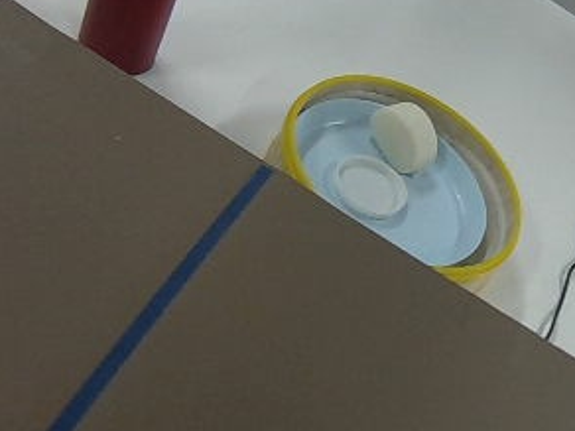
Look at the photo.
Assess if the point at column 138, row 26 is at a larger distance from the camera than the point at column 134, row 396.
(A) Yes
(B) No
A
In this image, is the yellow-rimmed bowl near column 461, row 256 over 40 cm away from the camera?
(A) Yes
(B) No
A
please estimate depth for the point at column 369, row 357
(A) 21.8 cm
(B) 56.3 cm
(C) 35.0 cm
B
